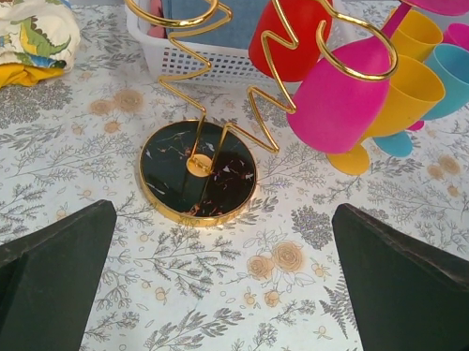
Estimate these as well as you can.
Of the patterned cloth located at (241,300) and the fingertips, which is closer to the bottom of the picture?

the patterned cloth located at (241,300)

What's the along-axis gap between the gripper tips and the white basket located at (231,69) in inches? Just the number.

14

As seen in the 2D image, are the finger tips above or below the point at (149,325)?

above

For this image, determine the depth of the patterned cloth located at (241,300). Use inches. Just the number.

16

